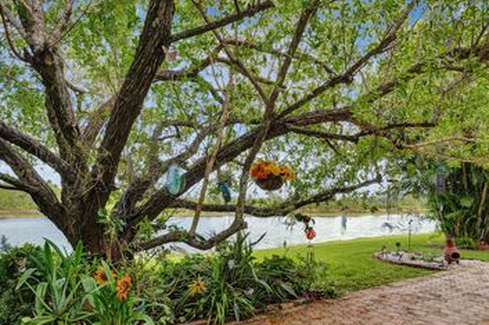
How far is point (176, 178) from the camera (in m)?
3.52
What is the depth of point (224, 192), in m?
4.29
